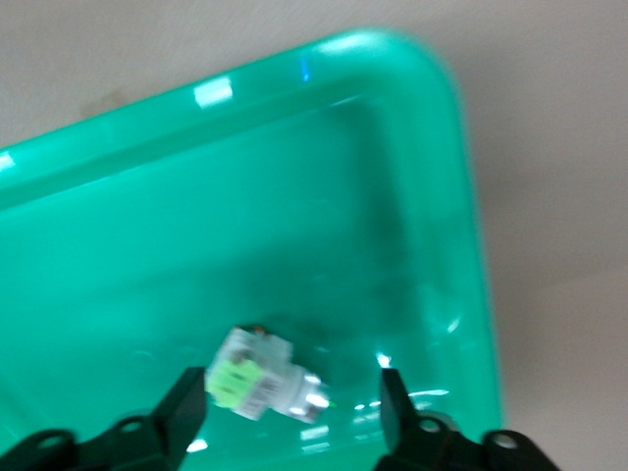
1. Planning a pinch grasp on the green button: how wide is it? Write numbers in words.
Forty-eight millimetres.
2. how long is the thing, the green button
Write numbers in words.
Seventy-four millimetres.
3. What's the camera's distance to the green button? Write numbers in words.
Two hundred six millimetres.
